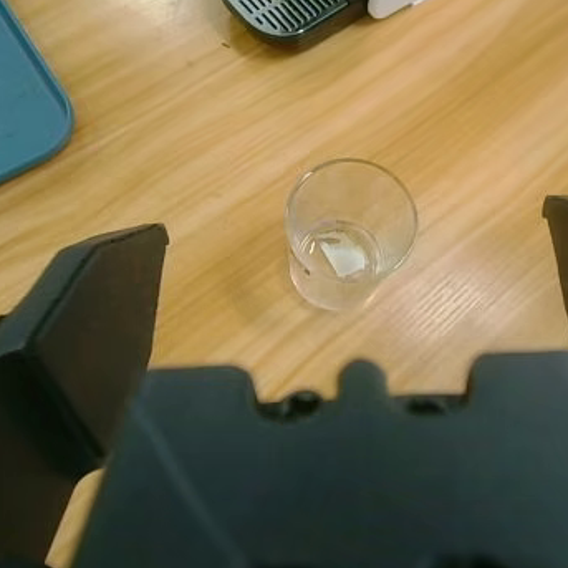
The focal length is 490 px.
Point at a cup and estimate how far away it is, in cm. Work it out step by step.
Location: (348, 212)
Edges: (351, 159), (351, 307)
Size in the image = 307 - 159 = 148 px
Actual size ≈ 9.6 cm
Depth = focal length × actual size / size in the image = 490 × 9.6 / 148 = 31.8 cm
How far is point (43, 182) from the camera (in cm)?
32.8
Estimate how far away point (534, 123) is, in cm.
40.0
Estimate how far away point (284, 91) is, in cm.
37.7
